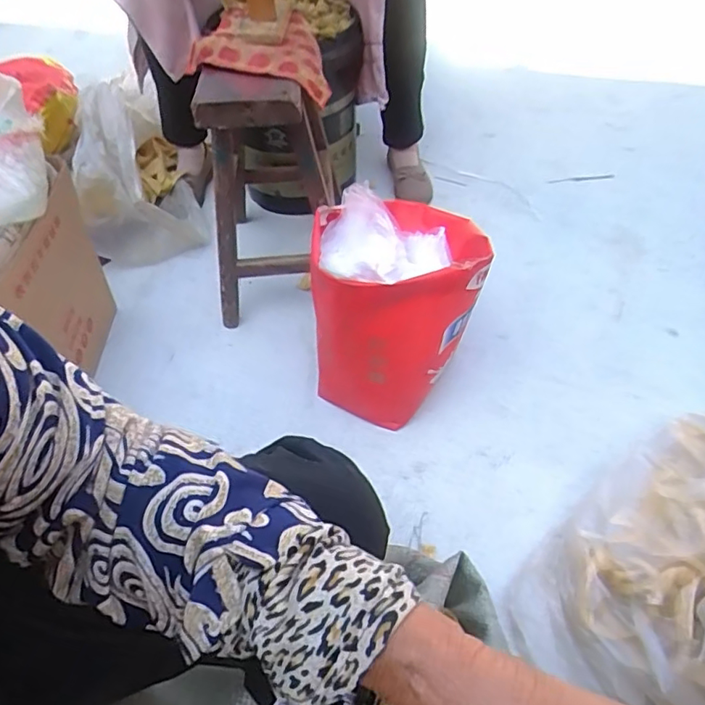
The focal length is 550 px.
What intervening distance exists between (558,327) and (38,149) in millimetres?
892

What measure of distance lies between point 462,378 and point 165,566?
0.732m

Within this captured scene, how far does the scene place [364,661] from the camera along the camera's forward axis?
214mm

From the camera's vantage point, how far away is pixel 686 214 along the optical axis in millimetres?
1284

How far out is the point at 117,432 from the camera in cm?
28.1

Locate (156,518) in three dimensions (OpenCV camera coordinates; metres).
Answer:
(-0.095, 0.080, 0.264)

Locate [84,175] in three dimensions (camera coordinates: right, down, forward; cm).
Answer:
(-49.3, -32.5, 100.7)

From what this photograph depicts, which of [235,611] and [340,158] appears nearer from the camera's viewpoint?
[235,611]

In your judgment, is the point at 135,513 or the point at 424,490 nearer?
the point at 135,513

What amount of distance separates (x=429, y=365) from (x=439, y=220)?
23.2 cm

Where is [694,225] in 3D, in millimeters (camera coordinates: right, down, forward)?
(773, -286, 1238)

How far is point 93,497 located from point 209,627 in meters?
0.085

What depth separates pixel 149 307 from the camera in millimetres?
1053

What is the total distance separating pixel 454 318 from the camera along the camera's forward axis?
0.745 metres

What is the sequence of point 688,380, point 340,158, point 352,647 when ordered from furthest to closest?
1. point 340,158
2. point 688,380
3. point 352,647

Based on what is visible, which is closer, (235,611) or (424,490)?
(235,611)

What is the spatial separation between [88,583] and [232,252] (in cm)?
72.9

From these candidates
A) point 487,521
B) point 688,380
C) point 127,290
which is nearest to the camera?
point 487,521

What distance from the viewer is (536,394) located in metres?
0.923

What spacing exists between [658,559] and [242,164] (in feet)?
3.283

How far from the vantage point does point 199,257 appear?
1133mm

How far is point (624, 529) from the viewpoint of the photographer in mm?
700

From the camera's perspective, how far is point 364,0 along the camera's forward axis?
3.288 feet
